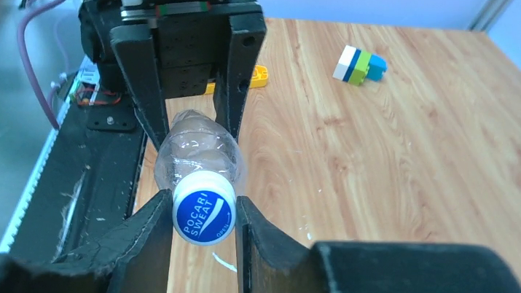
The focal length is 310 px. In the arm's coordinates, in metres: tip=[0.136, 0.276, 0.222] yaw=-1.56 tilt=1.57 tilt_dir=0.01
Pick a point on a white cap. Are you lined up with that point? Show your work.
White cap: at (203, 194)
Spot straight below the gripper: (204, 200)
Gap right in the image ≈ -0.001 m
Gap up in the image ≈ -0.007 m
Image right, in the arm's axes = (cos(yaw), sin(yaw)) = (cos(-1.56), sin(-1.56)) = (0.011, -1.000)
Image up, in the arm's axes = (-sin(yaw), cos(yaw)) = (1.000, 0.011)
Move = gap right × image right + gap up × image up = -0.001 × (0.011, -1.000) + (-0.007) × (1.000, 0.011) = (-0.007, 0.001) m
Goal = tip + move = (0.136, 0.276) + (-0.007, 0.001) = (0.129, 0.277) m
Distance to move = √((-0.007)² + 0.001²) = 0.007 m
Lined up (within 0.02 m)? 0.007 < 0.02, so yes
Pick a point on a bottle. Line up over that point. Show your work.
Bottle: at (195, 138)
Spot straight below the gripper: (204, 200)
Gap right in the image ≈ -0.006 m
Gap up in the image ≈ 0.048 m
Image right, in the arm's axes = (cos(yaw), sin(yaw)) = (cos(-1.56), sin(-1.56)) = (0.011, -1.000)
Image up, in the arm's axes = (-sin(yaw), cos(yaw)) = (1.000, 0.011)
Move = gap right × image right + gap up × image up = -0.006 × (0.011, -1.000) + 0.048 × (1.000, 0.011) = (0.048, 0.007) m
Goal = tip + move = (0.136, 0.276) + (0.048, 0.007) = (0.184, 0.283) m
Distance to move = √(0.048² + 0.007²) = 0.049 m
Lined up before the move (within 0.02 m)? 0.049 ≥ 0.02, so no
